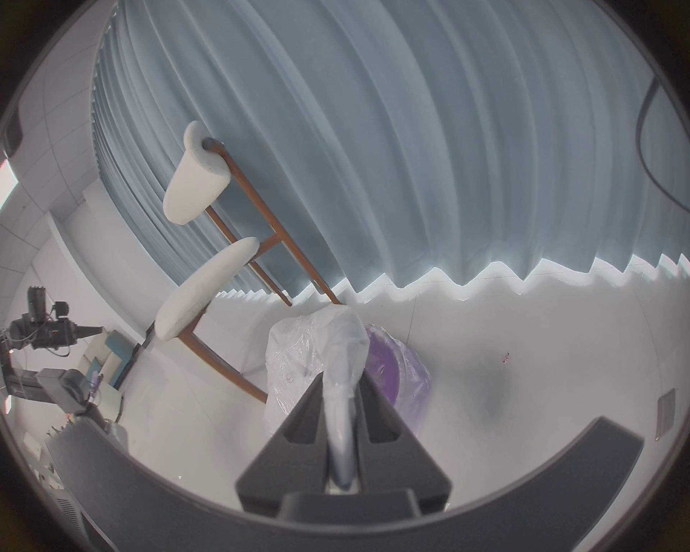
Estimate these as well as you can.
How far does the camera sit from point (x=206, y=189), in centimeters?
Somewhere near 46.7 centimeters.
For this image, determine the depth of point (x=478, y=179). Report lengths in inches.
About 14.5 inches from the camera.
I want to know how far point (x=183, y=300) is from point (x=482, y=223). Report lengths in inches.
Around 29.1 inches, point to point.
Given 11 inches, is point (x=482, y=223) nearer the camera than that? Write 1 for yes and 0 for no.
0
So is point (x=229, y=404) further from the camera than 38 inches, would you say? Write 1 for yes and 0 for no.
0
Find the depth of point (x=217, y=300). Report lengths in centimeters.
About 161.1 centimeters.
